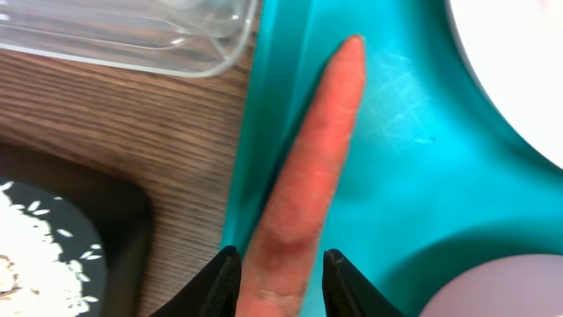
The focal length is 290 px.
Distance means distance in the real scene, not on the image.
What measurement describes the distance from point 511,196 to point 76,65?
195mm

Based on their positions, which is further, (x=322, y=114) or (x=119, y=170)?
(x=119, y=170)

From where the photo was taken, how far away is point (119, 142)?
0.132 m

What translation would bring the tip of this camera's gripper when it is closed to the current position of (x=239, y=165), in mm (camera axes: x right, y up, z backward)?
(-16, 31, -16)

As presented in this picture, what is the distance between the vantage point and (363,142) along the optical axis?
0.117m

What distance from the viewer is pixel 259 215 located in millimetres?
120

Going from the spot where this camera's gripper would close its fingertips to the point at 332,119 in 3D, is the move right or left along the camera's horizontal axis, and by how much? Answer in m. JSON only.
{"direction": "right", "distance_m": 0.018}

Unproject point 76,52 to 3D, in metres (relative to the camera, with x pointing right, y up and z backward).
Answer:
(-0.092, 0.047, -0.125)

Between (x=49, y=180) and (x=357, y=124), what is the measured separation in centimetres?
12.1

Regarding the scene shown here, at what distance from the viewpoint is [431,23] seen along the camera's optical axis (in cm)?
10.8

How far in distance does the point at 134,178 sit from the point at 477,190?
15.1 cm

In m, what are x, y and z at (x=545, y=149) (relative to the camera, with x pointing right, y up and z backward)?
(0.085, 0.003, -0.092)

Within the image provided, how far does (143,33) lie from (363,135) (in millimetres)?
102

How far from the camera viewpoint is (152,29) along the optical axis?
11.9 centimetres

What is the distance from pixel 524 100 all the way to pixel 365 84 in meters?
0.053

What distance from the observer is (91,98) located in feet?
0.425

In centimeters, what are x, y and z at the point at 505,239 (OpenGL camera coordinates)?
(9.3, -3.3, -11.8)

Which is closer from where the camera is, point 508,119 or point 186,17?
point 508,119

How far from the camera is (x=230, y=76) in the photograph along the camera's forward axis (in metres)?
0.121

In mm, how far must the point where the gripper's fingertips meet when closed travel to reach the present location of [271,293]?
18

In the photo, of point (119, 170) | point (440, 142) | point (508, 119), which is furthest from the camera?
point (119, 170)

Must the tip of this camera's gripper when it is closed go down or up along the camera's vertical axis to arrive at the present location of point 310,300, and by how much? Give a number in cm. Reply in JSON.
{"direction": "down", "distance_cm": 3.2}

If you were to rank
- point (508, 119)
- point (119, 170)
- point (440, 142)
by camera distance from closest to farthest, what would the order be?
point (508, 119) → point (440, 142) → point (119, 170)

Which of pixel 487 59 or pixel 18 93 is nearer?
pixel 487 59

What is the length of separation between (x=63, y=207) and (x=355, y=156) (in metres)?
0.139

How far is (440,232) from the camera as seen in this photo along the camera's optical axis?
12.0cm

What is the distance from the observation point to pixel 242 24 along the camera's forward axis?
0.113 m
